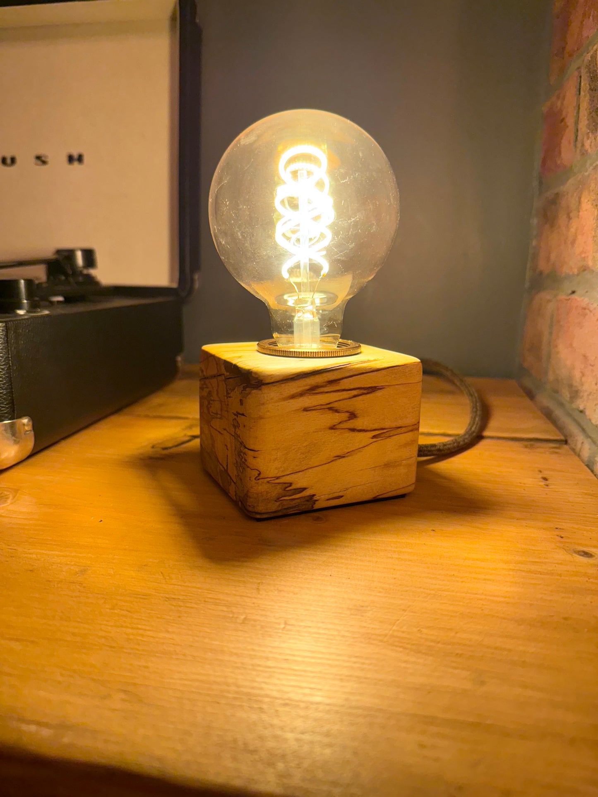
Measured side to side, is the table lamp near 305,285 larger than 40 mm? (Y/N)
Y
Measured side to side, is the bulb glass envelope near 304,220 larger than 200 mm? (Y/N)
N
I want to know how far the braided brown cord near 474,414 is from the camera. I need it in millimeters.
Roughly 425 mm from the viewpoint.
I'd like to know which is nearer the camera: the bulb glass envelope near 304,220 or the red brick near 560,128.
The bulb glass envelope is closer to the camera.
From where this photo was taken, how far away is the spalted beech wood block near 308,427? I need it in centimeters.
About 31.4 cm.
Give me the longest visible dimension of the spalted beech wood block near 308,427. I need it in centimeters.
It's about 9.4 cm long.
